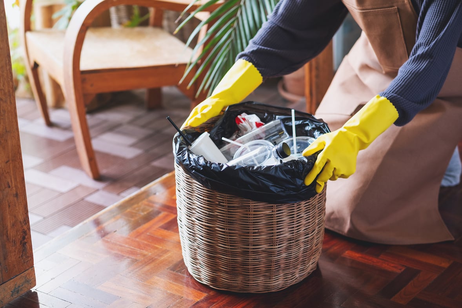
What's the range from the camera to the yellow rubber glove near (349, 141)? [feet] 5.7
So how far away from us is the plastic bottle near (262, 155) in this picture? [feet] 6.1
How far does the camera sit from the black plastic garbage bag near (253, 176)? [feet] 5.6
